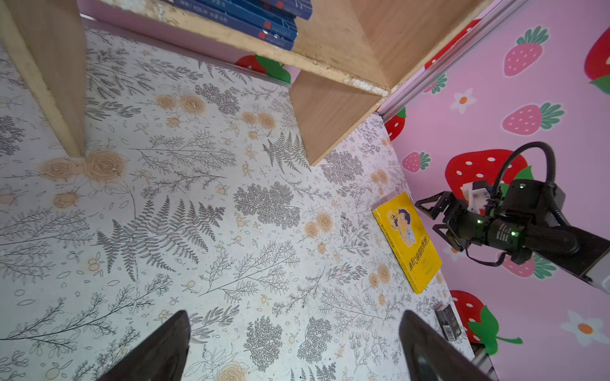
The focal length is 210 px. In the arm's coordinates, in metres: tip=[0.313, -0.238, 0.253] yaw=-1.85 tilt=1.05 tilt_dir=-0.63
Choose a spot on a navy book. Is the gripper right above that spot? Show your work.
Navy book: pixel (284, 43)
Going straight down, the gripper lands at: (204, 319)
Gap right in the image ≈ -0.004 m
Gap up in the image ≈ 0.218 m
Image right, in the arm's axes = (cos(yaw), sin(yaw)) = (cos(-1.85), sin(-1.85)) = (-0.276, -0.961)
Image up, in the arm's axes = (-sin(yaw), cos(yaw)) = (0.961, -0.276)
Move = gap right × image right + gap up × image up = -0.004 × (-0.276, -0.961) + 0.218 × (0.961, -0.276) = (0.211, -0.056) m
Target = tip + move = (0.313, -0.238) + (0.211, -0.056) = (0.524, -0.294) m
Distance to move = √(0.211² + (-0.056)²) = 0.218 m
Lined up (within 0.02 m)? 0.218 ≥ 0.02, so no
